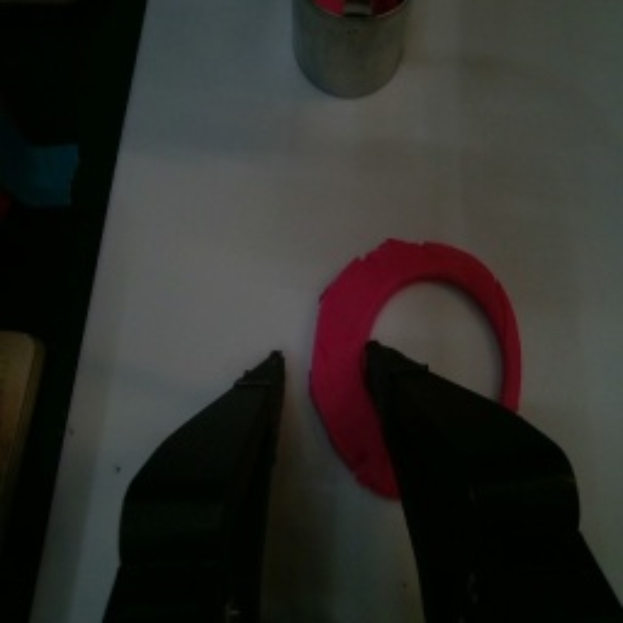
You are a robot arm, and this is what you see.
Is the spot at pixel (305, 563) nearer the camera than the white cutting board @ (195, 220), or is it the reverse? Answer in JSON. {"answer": "spot at pixel (305, 563)"}
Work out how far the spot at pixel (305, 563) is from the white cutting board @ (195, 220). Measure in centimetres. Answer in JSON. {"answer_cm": 11.0}
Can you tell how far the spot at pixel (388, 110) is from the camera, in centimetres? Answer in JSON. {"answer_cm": 17.4}
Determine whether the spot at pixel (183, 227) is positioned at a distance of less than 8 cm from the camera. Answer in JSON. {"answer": false}
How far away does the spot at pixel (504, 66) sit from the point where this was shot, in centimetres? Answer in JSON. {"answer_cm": 18.1}
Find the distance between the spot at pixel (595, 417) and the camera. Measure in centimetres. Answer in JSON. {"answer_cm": 14.9}
